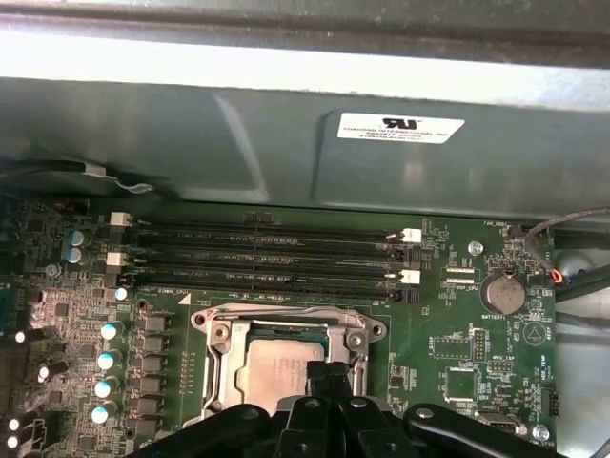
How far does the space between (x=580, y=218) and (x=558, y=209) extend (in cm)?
2.8

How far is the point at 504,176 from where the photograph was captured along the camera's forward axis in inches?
5.32

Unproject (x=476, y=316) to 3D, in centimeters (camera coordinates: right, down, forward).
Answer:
(9.3, 4.4, 20.1)

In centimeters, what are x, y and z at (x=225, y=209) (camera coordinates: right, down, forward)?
(-4.2, -1.3, 20.6)

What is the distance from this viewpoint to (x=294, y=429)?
9.6 centimetres

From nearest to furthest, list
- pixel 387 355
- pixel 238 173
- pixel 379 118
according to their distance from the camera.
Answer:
pixel 379 118 → pixel 238 173 → pixel 387 355

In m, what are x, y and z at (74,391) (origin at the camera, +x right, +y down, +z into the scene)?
(-0.119, 0.083, 0.196)

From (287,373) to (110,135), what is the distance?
0.134 meters

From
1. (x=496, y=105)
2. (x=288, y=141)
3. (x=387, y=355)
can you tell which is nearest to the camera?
(x=496, y=105)

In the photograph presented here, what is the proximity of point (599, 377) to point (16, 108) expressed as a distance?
0.296 meters

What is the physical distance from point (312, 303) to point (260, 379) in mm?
46

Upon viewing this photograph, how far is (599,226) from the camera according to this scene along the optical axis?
0.684ft

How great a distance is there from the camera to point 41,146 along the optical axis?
137 millimetres

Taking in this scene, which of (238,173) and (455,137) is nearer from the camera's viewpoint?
(455,137)

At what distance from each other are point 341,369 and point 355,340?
55 millimetres

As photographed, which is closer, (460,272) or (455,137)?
(455,137)

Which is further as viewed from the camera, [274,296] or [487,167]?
[274,296]

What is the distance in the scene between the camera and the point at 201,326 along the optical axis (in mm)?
199

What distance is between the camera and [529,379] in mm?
198

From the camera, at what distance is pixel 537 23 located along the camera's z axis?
5.8cm

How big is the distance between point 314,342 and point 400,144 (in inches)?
4.62

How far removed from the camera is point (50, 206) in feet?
0.677

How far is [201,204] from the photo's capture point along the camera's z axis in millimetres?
207
